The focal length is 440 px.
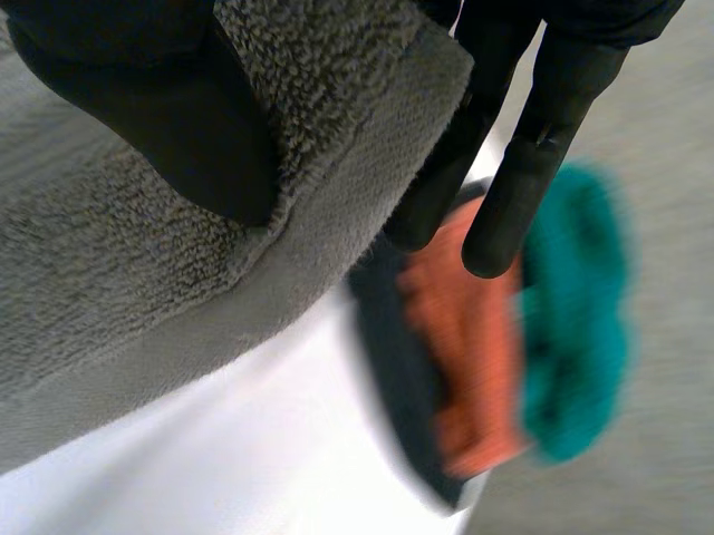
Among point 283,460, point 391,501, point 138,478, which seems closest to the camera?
point 138,478

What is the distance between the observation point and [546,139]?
12.1 centimetres

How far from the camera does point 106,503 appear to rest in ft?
0.661

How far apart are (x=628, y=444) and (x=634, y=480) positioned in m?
0.080

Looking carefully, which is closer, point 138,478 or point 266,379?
point 138,478

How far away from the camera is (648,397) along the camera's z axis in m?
0.665

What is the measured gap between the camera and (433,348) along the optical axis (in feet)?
1.026

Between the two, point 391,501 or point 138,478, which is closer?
point 138,478

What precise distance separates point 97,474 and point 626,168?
24.53 inches

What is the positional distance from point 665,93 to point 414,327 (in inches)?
17.43

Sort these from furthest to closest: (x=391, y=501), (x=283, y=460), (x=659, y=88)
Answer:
(x=659, y=88), (x=391, y=501), (x=283, y=460)

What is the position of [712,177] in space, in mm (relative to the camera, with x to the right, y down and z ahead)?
(421, -101, 510)

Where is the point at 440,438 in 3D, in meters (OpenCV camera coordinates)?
(0.061, 0.123, 0.308)

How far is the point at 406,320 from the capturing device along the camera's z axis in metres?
0.302

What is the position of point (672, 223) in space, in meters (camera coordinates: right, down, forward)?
(0.404, -0.051, 0.551)

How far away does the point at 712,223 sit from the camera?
20.82 inches

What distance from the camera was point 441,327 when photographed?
0.299m

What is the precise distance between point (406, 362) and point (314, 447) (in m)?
0.083

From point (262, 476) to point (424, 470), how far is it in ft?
0.393

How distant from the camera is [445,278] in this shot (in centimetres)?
28.2

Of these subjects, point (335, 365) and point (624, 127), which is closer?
point (335, 365)

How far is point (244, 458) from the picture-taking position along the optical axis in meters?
0.254

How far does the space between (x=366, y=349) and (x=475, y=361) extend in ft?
0.240
